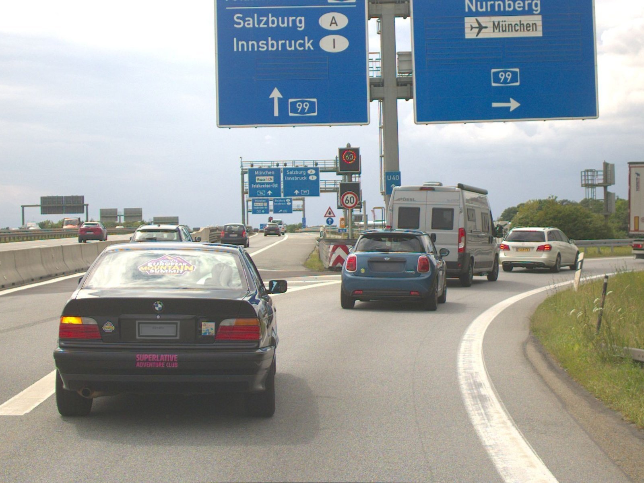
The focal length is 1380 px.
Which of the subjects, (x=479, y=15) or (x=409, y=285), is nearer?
(x=409, y=285)

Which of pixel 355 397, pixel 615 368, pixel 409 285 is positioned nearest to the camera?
pixel 355 397

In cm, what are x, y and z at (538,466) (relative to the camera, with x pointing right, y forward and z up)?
(137, 873, -141)

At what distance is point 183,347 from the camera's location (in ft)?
31.7

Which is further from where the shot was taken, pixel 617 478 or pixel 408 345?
pixel 408 345

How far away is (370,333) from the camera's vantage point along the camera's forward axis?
19.1 m

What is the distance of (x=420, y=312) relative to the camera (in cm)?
2375

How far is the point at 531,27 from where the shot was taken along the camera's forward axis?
52168mm

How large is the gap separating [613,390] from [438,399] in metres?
1.55

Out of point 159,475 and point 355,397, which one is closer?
point 159,475

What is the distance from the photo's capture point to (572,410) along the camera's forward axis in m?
11.3

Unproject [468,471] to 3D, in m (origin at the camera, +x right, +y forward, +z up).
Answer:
(0.91, 8.58, -1.42)

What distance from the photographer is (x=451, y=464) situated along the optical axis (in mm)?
8799

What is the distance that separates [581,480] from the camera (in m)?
8.25

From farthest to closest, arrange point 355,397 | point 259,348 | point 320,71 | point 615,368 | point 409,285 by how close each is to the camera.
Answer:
1. point 320,71
2. point 409,285
3. point 615,368
4. point 355,397
5. point 259,348

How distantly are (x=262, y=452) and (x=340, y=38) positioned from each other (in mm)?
43599

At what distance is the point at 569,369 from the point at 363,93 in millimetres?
38072

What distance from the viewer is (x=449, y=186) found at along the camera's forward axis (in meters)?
34.0

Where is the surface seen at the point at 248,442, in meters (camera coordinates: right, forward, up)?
(-0.51, 9.62, -1.40)

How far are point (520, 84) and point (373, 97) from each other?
558 centimetres

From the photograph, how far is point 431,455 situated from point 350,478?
105 cm

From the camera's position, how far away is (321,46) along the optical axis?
51894 mm

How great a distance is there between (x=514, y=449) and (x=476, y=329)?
431 inches
